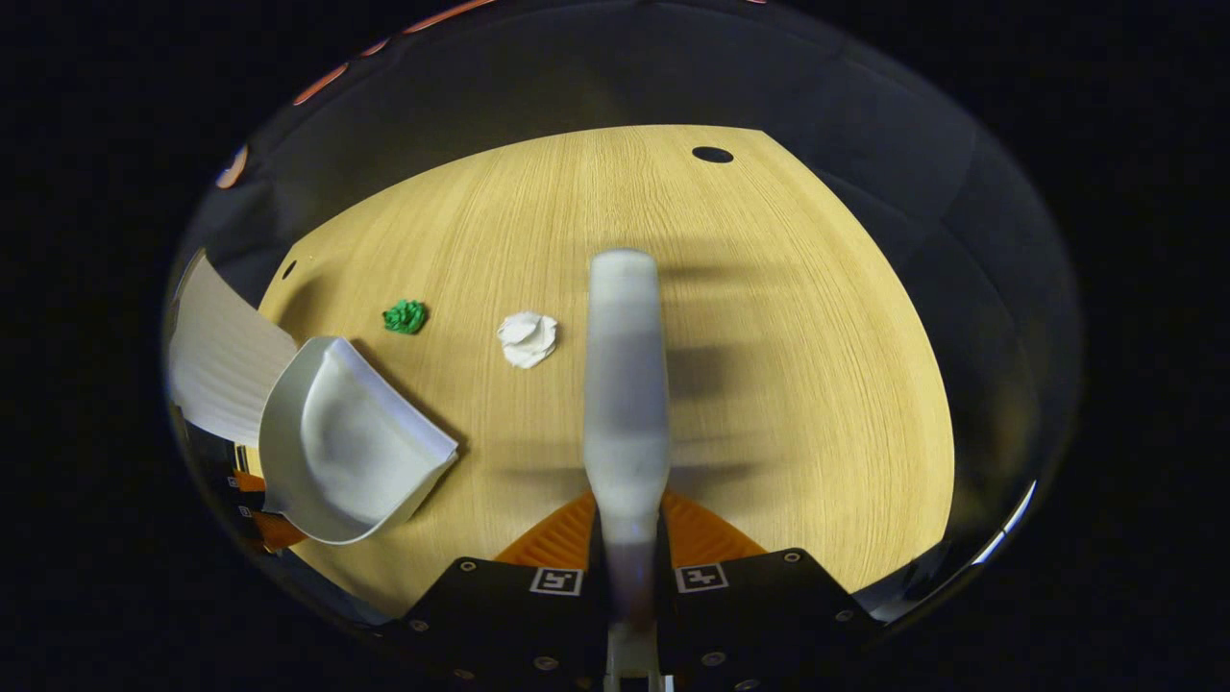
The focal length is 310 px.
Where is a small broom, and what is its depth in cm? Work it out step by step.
Pixel: (627, 384)
Endpoints: (583, 438), (669, 438)
Apparent span = 669 - 583 = 86 px
Actual span ≈ 3.3 cm
Depth = focal length * actual span / apparent span = 310 * 3.3 / 86 = 11.9 cm
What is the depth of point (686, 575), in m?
0.07
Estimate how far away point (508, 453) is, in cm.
17.7
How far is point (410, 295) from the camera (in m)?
0.24
